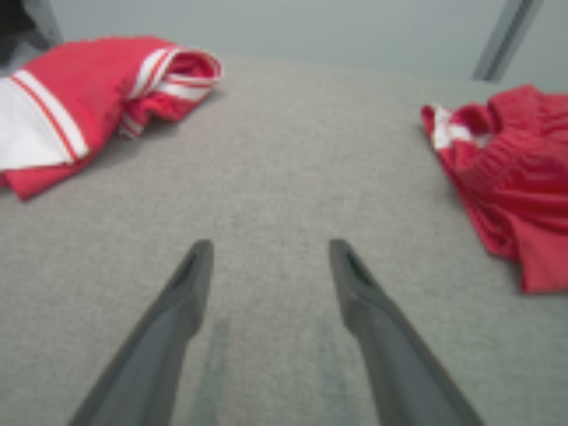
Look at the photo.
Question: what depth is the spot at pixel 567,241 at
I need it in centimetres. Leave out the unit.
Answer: 15.0

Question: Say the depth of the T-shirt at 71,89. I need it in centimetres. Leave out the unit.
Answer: 20.2

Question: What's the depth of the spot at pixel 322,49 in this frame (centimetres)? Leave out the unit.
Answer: 63.8

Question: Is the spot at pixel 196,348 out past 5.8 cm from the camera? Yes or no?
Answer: yes

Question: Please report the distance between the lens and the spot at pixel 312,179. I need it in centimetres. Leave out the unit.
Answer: 19.7

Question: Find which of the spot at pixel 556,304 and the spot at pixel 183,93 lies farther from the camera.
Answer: spot at pixel 183,93

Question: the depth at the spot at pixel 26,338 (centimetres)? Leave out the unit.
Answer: 12.8

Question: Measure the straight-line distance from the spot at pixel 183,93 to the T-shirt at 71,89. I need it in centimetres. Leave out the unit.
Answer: 7.9

